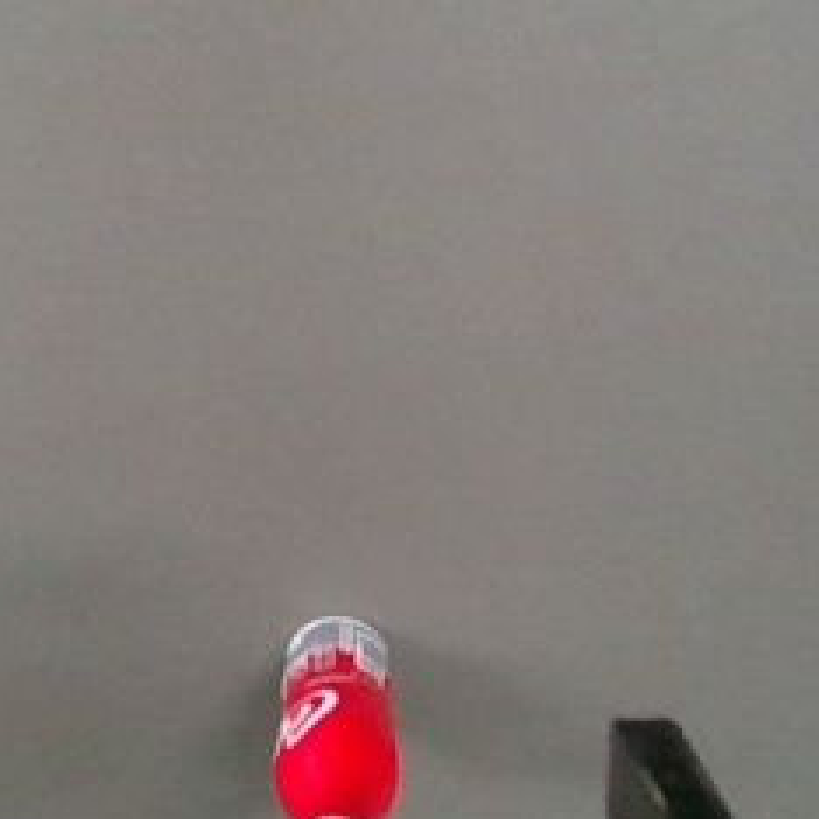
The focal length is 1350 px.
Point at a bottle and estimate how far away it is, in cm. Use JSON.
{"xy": [330, 743], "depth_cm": 57.6}
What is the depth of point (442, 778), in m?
0.674
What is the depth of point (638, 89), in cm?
62.3
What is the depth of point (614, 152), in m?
0.628
